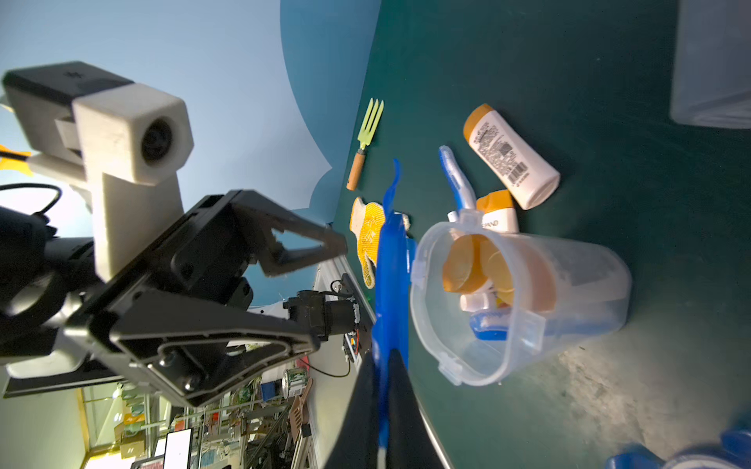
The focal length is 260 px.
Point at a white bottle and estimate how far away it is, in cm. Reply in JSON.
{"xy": [530, 178], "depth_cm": 23.0}
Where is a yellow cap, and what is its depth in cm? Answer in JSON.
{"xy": [483, 110], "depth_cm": 28.5}
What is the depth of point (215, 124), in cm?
58.3
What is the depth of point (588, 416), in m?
0.201
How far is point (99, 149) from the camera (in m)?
0.094
